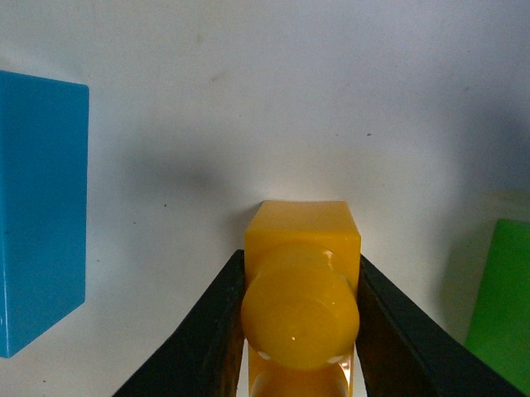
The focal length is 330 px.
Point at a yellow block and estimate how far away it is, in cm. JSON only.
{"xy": [302, 246], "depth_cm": 8.4}
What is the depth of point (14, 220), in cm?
10.3
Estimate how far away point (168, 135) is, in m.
0.13
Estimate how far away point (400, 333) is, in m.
0.07
